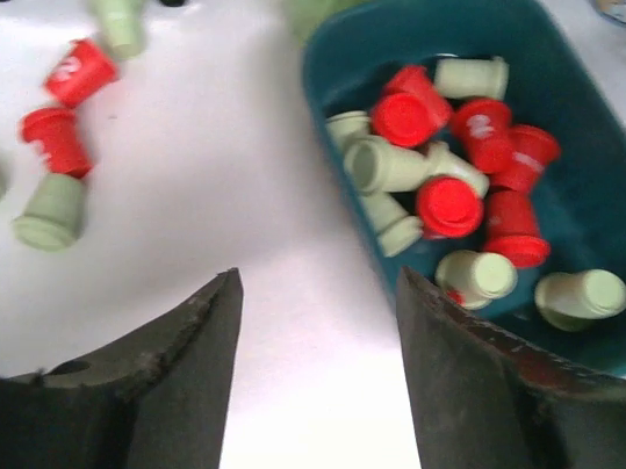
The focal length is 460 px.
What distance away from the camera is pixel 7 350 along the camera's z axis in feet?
0.884

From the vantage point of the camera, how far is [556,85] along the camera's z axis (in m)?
0.290

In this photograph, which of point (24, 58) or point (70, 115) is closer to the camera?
point (70, 115)

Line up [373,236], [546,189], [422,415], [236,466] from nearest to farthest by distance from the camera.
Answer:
[422,415]
[373,236]
[236,466]
[546,189]

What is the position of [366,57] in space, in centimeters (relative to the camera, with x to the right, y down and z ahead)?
(3.7, -12.3, 31.5)

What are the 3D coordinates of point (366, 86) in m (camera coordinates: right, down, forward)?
(0.038, -0.107, 0.327)

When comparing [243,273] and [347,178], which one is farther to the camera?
[243,273]

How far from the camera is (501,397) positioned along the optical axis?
0.070 metres

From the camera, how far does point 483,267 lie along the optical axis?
0.851 feet

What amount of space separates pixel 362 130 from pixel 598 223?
0.534 feet

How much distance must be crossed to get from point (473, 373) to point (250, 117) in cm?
27.1

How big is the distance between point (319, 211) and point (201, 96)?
121mm

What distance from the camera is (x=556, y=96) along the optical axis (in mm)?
293

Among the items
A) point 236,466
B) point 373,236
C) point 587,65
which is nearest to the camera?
point 373,236

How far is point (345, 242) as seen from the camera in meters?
0.300

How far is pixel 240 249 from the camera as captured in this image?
0.968ft

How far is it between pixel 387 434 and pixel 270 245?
0.134 metres

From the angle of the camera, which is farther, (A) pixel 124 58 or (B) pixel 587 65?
(B) pixel 587 65

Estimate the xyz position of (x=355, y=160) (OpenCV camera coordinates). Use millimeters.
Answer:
(25, -44, 273)

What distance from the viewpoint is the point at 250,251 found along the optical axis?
11.62 inches

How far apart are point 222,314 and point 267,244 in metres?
0.177

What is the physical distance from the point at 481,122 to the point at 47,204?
0.275 meters

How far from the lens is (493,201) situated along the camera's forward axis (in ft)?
0.976
